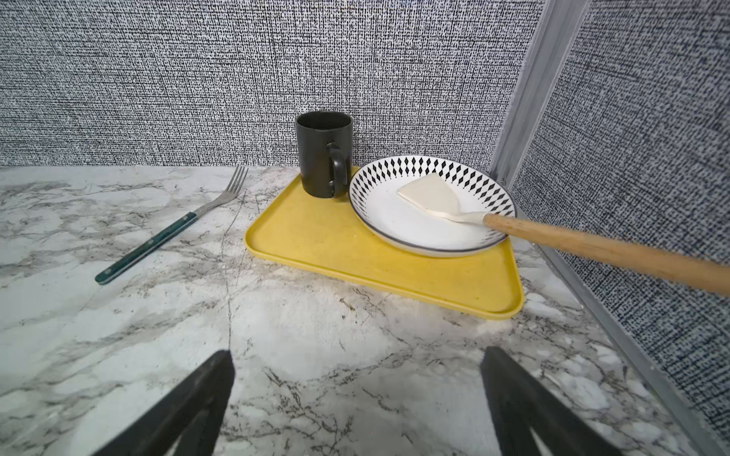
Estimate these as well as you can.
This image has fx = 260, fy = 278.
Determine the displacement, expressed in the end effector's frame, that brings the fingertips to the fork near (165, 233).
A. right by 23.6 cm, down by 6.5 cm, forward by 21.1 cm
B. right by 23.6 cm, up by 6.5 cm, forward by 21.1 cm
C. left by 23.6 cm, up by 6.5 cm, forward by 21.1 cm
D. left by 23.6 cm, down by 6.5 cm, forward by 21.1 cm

D

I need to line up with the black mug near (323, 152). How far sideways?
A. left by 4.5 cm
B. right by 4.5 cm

A

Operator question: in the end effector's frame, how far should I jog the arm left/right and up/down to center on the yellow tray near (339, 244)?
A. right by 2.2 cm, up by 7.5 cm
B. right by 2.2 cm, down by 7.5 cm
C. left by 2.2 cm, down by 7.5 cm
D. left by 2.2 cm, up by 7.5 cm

C

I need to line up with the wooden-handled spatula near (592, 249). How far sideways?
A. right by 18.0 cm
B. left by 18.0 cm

A

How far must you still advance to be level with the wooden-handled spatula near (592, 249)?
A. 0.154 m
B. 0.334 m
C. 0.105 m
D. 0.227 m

C

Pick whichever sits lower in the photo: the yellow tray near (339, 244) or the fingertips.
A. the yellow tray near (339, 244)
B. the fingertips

B

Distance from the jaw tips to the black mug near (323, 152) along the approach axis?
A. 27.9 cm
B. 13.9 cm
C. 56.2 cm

A

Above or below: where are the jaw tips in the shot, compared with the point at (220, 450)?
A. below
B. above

B

